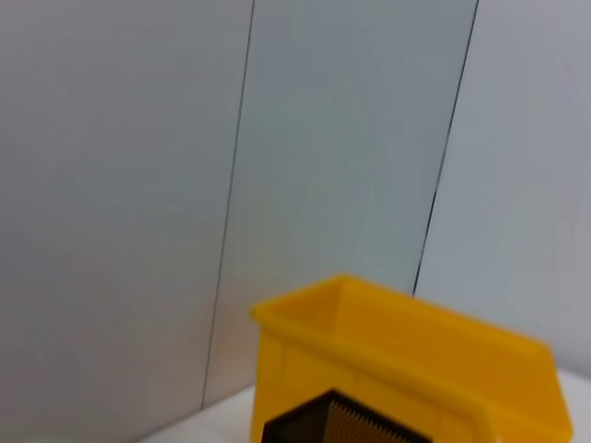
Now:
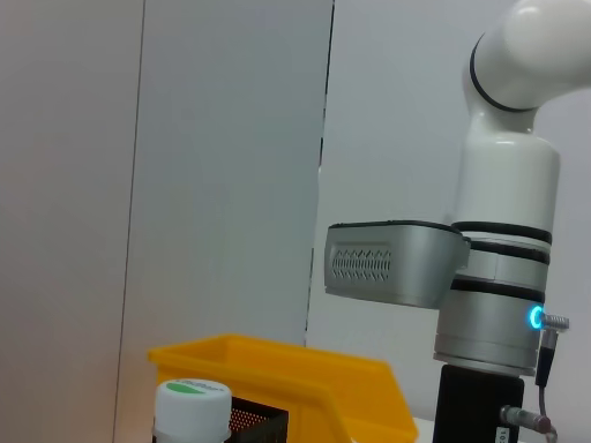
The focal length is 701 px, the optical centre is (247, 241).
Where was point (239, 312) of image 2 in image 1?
[352, 236]
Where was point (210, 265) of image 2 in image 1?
[325, 187]
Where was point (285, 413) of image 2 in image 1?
[431, 442]
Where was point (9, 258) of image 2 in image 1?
[89, 202]
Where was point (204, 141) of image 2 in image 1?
[333, 32]
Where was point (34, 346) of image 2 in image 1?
[118, 301]
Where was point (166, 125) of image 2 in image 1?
[288, 14]
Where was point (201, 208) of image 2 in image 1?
[321, 118]
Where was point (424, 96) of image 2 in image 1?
out of view
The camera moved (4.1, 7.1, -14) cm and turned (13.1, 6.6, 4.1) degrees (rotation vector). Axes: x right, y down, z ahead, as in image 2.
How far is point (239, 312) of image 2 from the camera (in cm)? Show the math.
In image 1: (352, 236)
Lens distortion: small
Corrected for the turn = (352, 236) rotated by (-13.1, -6.6, -4.1) degrees = (277, 393)
Disparity in y = 393 - 312 = 81 px
Pixels from centre = 393 - 241 = 152 px
Depth = (focal length * move down - pixels from centre * move ahead) / disparity = (701 * 7.1 - 152 * (-14)) / 81 = (4977.1 - (-2128)) / 81 = 7105.1 / 81 = 87.7 cm
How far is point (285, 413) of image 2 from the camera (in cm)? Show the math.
In image 1: (431, 442)
Lens distortion: small
Corrected for the turn = (431, 442) rotated by (-13.1, -6.6, -4.1) degrees = (381, 611)
Disparity in y = 611 - 413 = 198 px
Pixels from centre = 611 - 241 = 370 px
Depth = (focal length * move down - pixels from centre * move ahead) / disparity = (701 * 7.1 - 370 * (-14)) / 198 = (4977.1 - (-5180)) / 198 = 10157.1 / 198 = 51.3 cm
